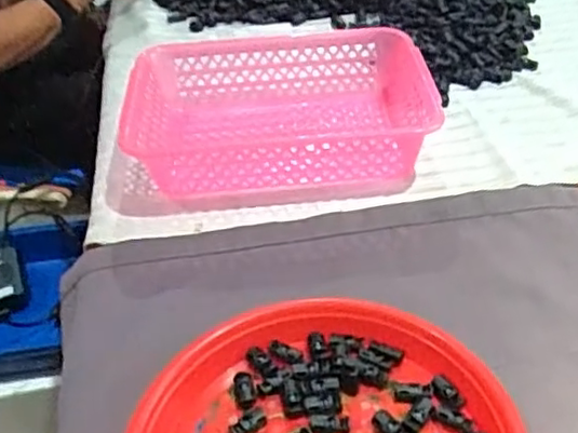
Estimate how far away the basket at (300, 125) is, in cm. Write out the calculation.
Opposite edges: (118, 125), (442, 104)
Real span ≈ 34.8 cm
Span in pixels = √((442 - 118)² + (125 - 104)²) = 325 px
Focal length ≈ 690 px
Depth = focal length · real span / span in pixels = 690 · 34.8 / 325 = 73.9 cm
